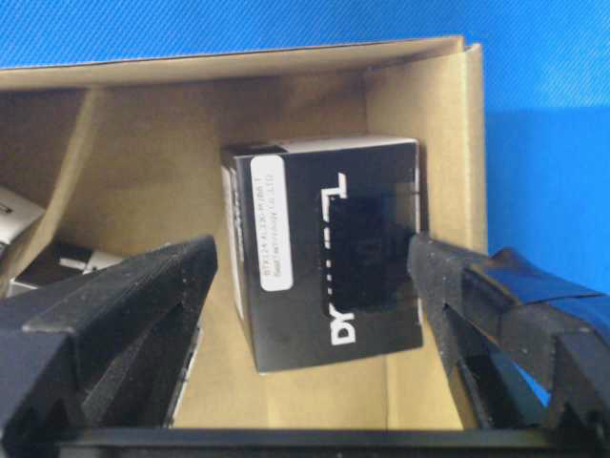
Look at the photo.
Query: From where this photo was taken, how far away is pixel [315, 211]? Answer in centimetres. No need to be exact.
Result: 16 cm or so.
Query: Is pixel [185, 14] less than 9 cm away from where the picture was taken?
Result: No
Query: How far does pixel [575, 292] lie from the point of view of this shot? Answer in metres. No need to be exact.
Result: It's roughly 0.11 m from the lens.
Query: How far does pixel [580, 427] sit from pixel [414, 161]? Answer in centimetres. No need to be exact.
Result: I'd say 8 cm.
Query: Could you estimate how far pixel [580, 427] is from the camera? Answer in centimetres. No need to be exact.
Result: Maybe 9 cm.
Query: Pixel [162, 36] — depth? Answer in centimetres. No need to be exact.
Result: It's 19 cm away.
